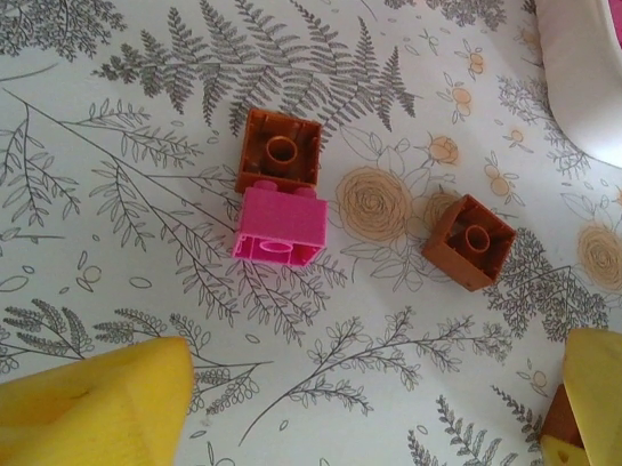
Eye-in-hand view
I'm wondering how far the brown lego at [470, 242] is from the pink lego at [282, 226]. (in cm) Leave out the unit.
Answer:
9.4
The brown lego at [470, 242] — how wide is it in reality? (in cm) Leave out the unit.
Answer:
3.5
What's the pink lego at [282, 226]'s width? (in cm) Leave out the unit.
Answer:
3.2
